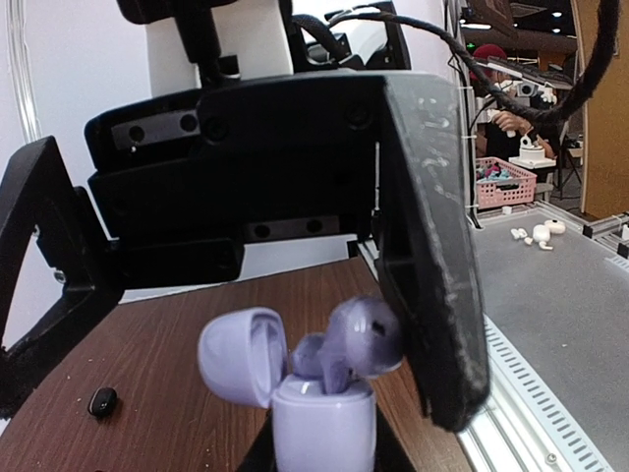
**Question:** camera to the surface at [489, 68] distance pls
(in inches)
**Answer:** 22.4

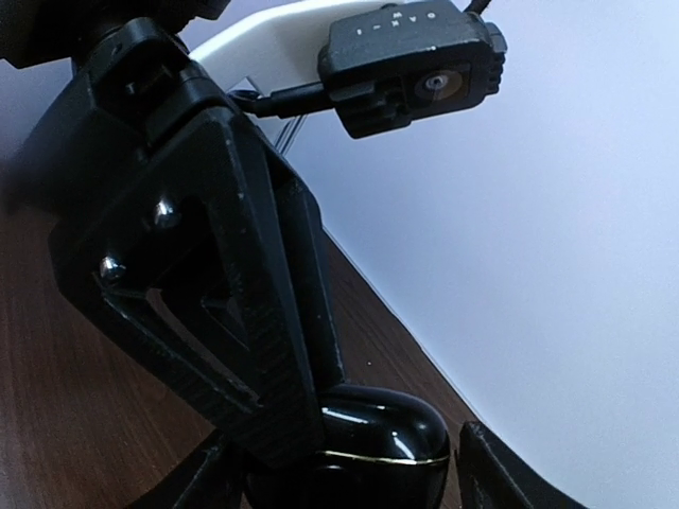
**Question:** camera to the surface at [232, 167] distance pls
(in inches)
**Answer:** 2.8

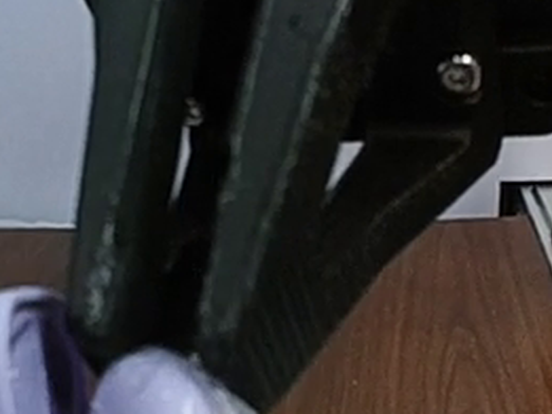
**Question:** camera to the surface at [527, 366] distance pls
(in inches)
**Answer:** 19.4

